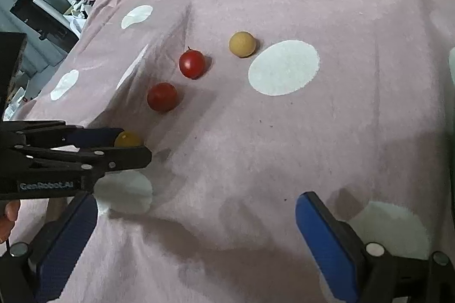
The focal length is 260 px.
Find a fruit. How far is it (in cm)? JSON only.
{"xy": [163, 96], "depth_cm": 25.4}
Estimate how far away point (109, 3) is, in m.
0.57
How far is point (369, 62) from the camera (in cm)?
17.7
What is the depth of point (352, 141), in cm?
15.2
